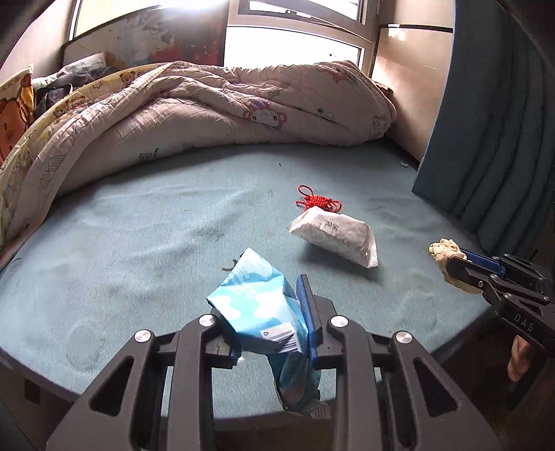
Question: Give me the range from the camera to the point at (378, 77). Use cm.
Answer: Around 63.1 cm

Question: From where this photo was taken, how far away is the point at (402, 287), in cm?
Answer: Around 22.5 cm

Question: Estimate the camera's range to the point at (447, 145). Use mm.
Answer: Around 312 mm

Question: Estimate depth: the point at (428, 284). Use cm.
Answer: Around 22.9 cm

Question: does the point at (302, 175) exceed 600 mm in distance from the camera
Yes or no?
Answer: No

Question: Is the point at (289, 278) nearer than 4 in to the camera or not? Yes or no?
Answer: No

